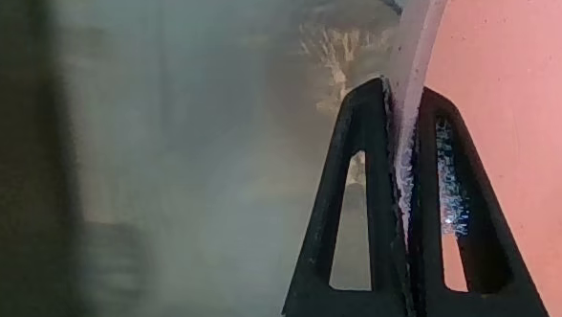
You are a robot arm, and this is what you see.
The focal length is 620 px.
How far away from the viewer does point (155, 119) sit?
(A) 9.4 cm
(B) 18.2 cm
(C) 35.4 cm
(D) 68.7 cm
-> (C) 35.4 cm
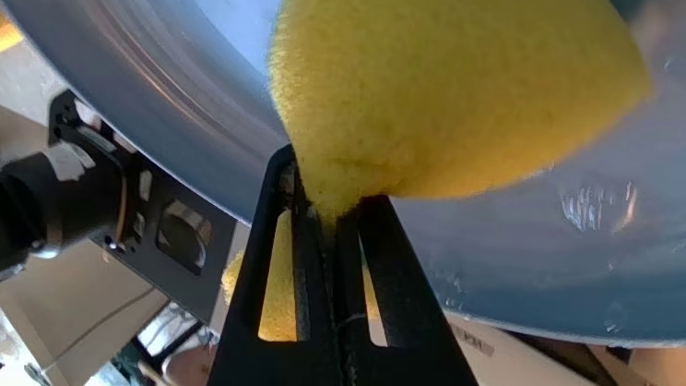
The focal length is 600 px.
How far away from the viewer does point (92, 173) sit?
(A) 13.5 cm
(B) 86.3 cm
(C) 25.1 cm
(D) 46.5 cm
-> (D) 46.5 cm
